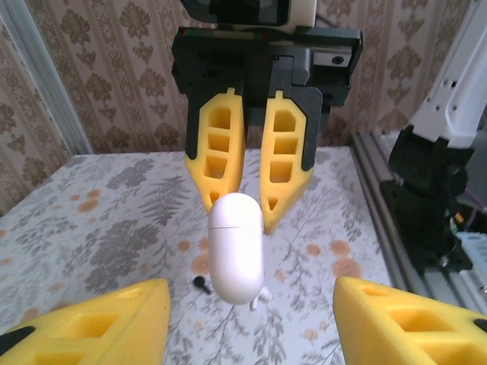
### How far would I have to move to get from the table at 98,198 to the single charging case at 237,255 in a straight line (centimetres)?
58.6 centimeters

### Let me know the length of the single charging case at 237,255. (in centimetres)
4.3 centimeters

### Planning a pinch grasp on the single charging case at 237,255: how wide is it (centimetres)?
2.1 centimeters

### The single charging case at 237,255 — depth (centimetres)?
10.9 centimeters

